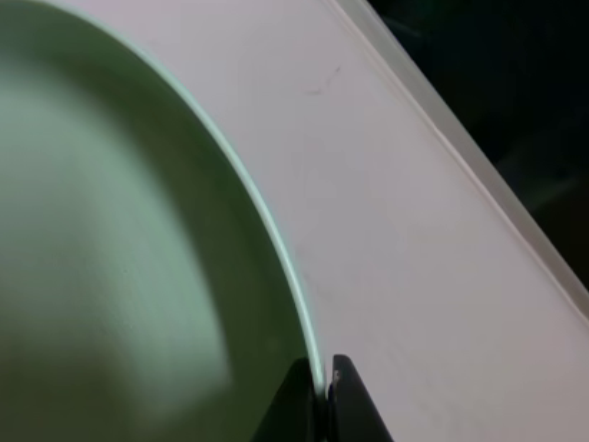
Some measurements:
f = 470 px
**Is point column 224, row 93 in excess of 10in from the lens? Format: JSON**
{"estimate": true}

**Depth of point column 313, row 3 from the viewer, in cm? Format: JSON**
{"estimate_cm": 42.3}

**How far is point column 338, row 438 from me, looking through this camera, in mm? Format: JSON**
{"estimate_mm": 63}

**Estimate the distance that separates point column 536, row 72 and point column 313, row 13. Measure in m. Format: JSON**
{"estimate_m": 0.307}

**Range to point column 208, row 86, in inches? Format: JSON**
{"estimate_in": 17.2}

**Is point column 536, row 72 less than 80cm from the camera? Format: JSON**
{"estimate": true}

